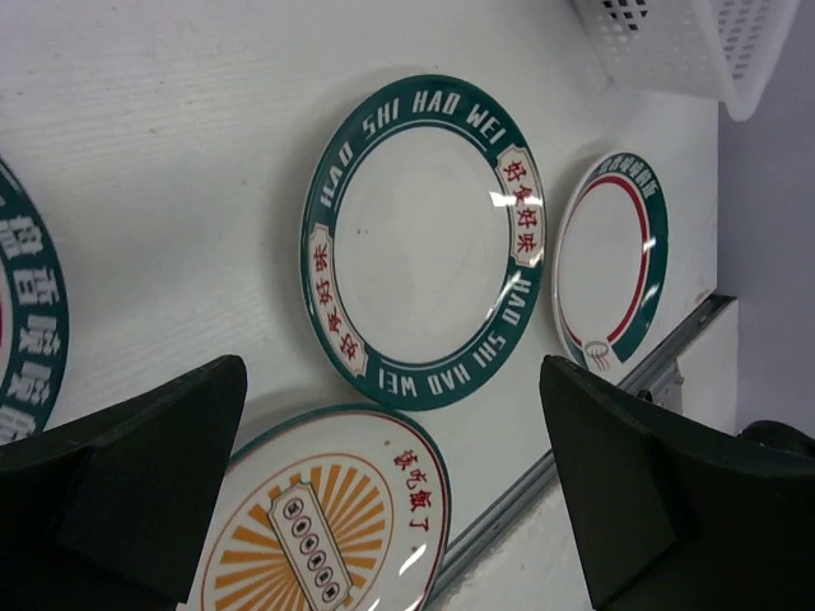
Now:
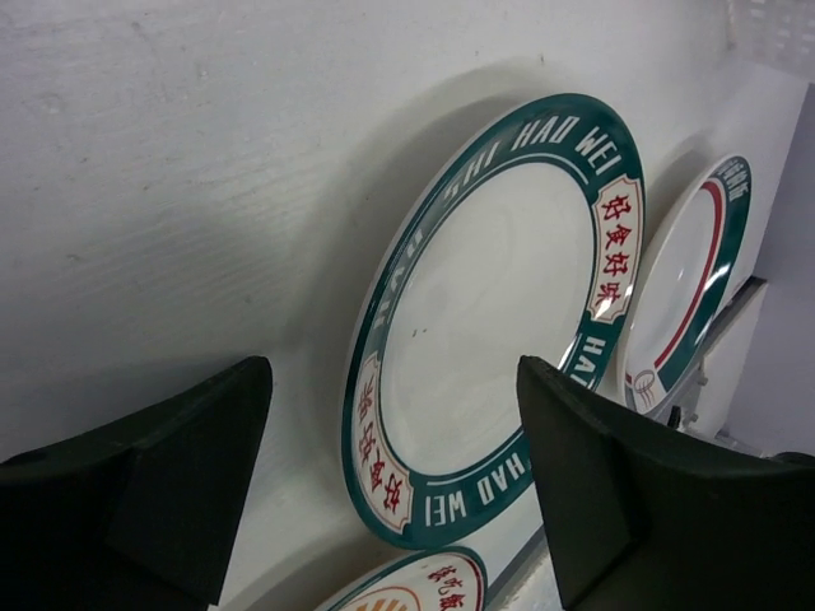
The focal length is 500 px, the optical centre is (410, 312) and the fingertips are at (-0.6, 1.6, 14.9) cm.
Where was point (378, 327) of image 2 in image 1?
[325, 205]
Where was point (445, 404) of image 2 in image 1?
[390, 298]
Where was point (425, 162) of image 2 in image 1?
[348, 104]
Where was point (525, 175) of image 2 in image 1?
[431, 134]
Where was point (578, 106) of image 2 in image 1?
[456, 86]
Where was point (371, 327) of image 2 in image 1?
[317, 200]
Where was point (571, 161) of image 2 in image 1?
[466, 130]
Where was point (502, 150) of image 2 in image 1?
[405, 109]
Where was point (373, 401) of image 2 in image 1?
[328, 266]
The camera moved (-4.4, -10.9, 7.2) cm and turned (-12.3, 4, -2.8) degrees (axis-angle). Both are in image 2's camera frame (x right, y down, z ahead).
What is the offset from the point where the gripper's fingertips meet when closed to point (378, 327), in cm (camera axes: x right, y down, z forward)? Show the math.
Same point in image 1: (325, 205)
Lens distortion: small
With the camera's turn undone = (325, 205) rotated by (12.3, -4, 2.8) degrees = (289, 77)
Parallax in y = 77 - 327 = -250 px
Pixels from centre = 77 - 312 = -235 px
Depth = (focal length * move down - pixels from centre * move ahead) / parallax = (500 * (-10.9) - (-235) * 7.2) / (-250) = (-5450 - (-1692)) / (-250) = -3758 / (-250) = 15.0 cm
Right of the camera = (x - centre x) * depth / focal length = (378 - 410) * 15.0 / 500 = -1.0 cm
Down from the camera = (y - centre y) * depth / focal length = (327 - 312) * 15.0 / 500 = 0.5 cm
From the fingertips = (right, down, depth) - fingertips = (-1.0, 0.5, 15.0) - (-0.6, 1.6, 14.9) = (-0.4, -1.1, 0.1) cm
Is that point where the fingertips would close? maybe
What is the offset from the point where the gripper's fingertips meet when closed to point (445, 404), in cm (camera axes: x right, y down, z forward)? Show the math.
Same point in image 1: (390, 298)
Lens distortion: small
With the camera's turn undone = (390, 298) rotated by (12.3, -4, 2.8) degrees = (357, 186)
Parallax in y = 186 - 404 = -218 px
Pixels from centre = 186 - 312 = -126 px
Depth = (focal length * move down - pixels from centre * move ahead) / parallax = (500 * (-10.9) - (-126) * 7.2) / (-218) = (-5450 - (-907.2)) / (-218) = -4542.8 / (-218) = 20.8 cm
Right of the camera = (x - centre x) * depth / focal length = (445 - 410) * 20.8 / 500 = 1.5 cm
Down from the camera = (y - centre y) * depth / focal length = (404 - 312) * 20.8 / 500 = 3.8 cm
From the fingertips = (right, down, depth) - fingertips = (1.5, 3.8, 20.8) - (-0.6, 1.6, 14.9) = (2.1, 2.2, 5.9) cm
Is that point where the fingertips would close? no
